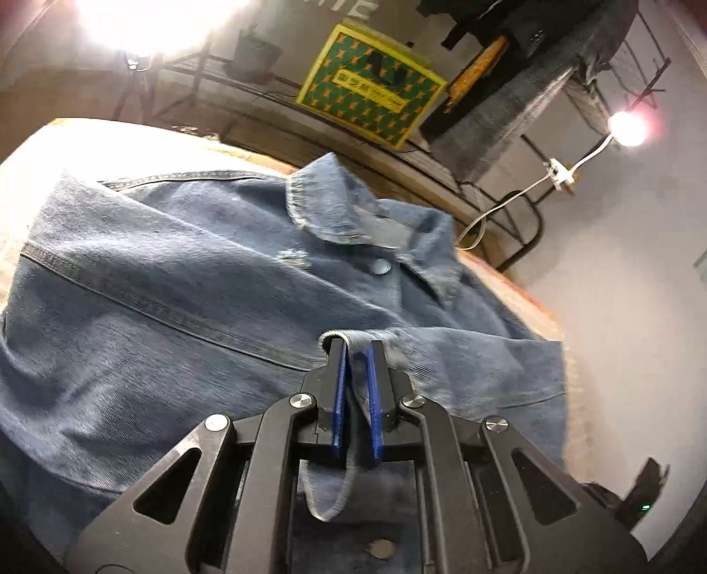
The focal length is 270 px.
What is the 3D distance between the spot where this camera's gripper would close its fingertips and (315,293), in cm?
7.5

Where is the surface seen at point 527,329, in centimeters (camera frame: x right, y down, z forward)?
(25.9, 7.3, 34.5)

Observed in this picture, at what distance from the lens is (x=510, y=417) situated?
22.8 centimetres

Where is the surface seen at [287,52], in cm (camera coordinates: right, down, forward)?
(-20.8, -71.2, 60.5)

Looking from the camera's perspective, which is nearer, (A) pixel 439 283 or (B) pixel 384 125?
(A) pixel 439 283

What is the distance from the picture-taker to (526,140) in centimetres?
75.5

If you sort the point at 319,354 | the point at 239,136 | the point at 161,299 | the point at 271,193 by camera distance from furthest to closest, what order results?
the point at 239,136, the point at 271,193, the point at 319,354, the point at 161,299

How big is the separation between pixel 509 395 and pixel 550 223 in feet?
4.681

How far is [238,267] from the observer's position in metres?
0.171

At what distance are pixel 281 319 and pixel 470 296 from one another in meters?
0.241

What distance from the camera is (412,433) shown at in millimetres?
69

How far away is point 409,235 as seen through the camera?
321 mm

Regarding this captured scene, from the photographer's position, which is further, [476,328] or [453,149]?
[453,149]

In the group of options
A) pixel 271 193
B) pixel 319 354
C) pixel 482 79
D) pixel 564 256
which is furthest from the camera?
pixel 564 256

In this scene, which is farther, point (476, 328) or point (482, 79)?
point (482, 79)

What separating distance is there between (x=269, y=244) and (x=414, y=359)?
0.148 m

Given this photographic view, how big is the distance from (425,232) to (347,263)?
0.439 ft

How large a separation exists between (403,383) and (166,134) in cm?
39.2

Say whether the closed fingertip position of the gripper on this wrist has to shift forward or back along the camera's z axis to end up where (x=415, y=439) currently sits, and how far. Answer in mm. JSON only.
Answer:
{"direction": "back", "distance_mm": 64}

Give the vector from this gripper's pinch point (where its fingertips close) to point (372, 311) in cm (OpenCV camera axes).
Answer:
(1.4, -1.2, 7.6)

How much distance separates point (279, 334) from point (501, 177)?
1.403 meters

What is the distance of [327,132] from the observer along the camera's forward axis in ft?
3.401

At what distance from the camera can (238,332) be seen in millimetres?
164

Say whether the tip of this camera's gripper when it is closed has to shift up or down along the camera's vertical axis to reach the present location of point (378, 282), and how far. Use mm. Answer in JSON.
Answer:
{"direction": "up", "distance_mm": 34}

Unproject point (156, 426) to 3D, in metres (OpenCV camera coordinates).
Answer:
(-0.106, 0.078, 0.101)

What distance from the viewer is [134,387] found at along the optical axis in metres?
0.104

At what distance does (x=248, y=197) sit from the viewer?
0.810 ft
